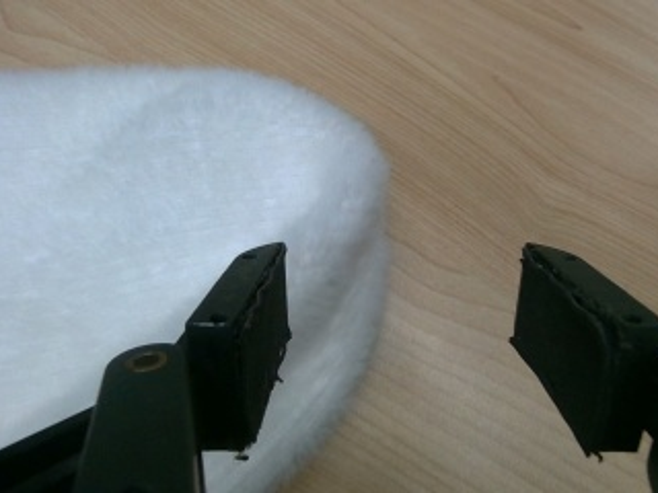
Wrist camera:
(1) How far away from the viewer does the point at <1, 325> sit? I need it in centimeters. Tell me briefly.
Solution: 15.2 cm from the camera.
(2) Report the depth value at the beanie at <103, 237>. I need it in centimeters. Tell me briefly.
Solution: About 15.9 cm from the camera.
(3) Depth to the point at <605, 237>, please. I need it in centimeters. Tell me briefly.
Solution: It's roughly 18.0 cm from the lens.
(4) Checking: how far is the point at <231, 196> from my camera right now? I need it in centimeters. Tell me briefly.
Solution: Roughly 16.2 cm.
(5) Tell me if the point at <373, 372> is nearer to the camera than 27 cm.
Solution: Yep.
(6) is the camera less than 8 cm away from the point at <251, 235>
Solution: Nope.
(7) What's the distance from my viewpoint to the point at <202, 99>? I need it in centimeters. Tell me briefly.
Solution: 16.7 cm, roughly.
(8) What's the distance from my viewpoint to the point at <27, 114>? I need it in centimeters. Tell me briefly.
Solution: Close to 17.8 cm.
